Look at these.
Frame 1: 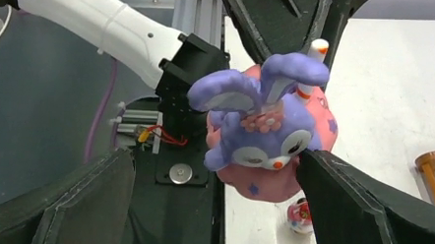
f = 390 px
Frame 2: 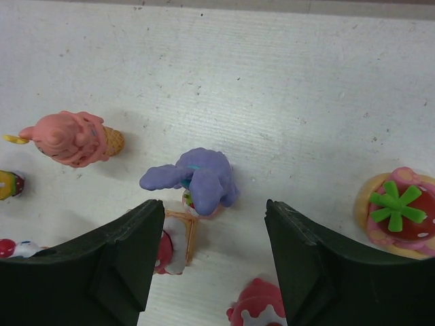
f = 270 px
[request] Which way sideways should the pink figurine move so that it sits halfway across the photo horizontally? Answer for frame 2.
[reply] right
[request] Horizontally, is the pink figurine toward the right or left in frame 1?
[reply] right
